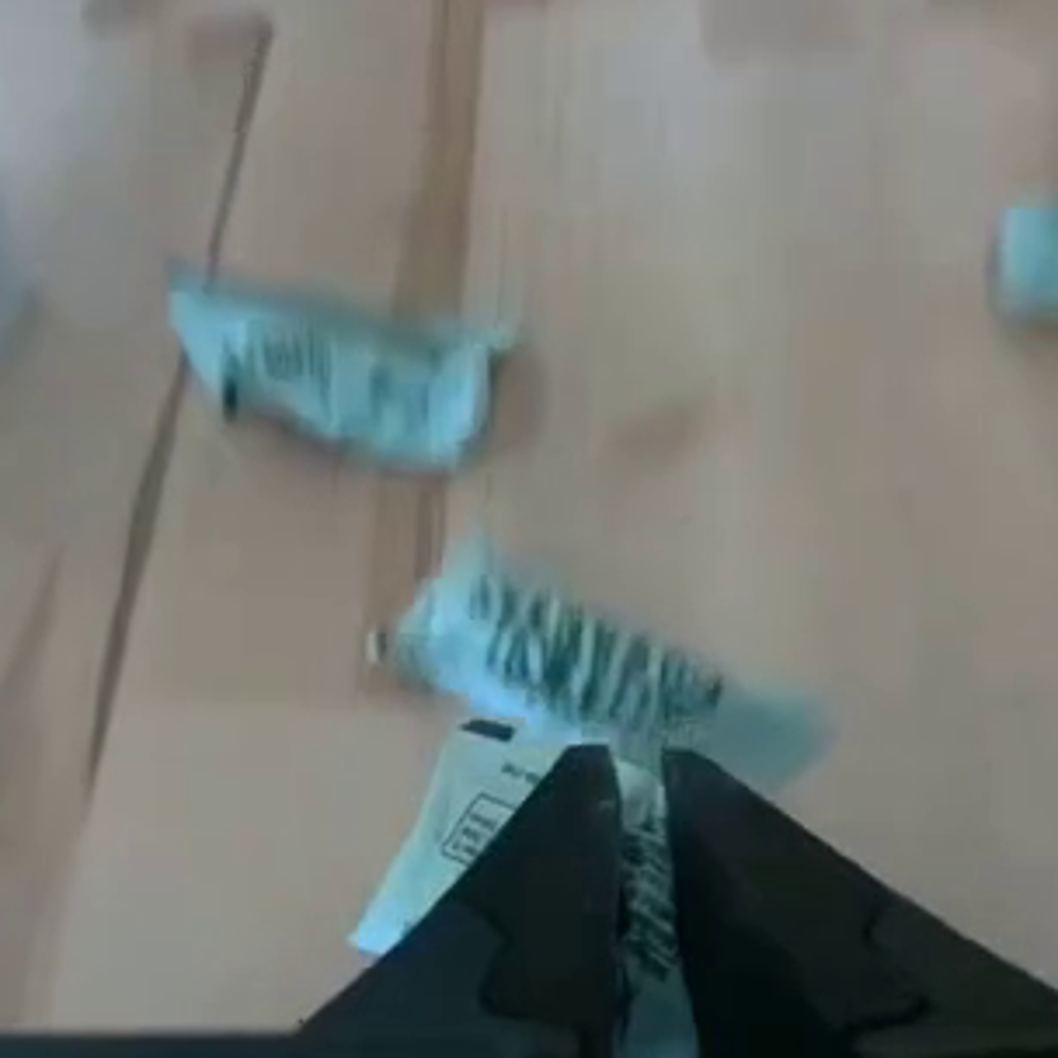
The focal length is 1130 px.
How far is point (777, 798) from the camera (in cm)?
13.8
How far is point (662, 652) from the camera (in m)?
0.138
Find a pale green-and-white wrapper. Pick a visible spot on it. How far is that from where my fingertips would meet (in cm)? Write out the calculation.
Where the fingertips would meet: at (640, 799), depth ≈ 11.0 cm
Pale green-and-white wrapper: at (374, 381), depth ≈ 16.6 cm
Ahead = object depth - fingertip depth = 16.6 - 11.0 = 5.6 cm
Right of the fingertips ≈ -3.4 cm
Down from the fingertips ≈ -5.2 cm
Distance = √(ahead² + right² + down²) = √(5.6² + (-3.4)² + (-5.2)²) = 8.4 cm
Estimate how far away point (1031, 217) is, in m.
0.176
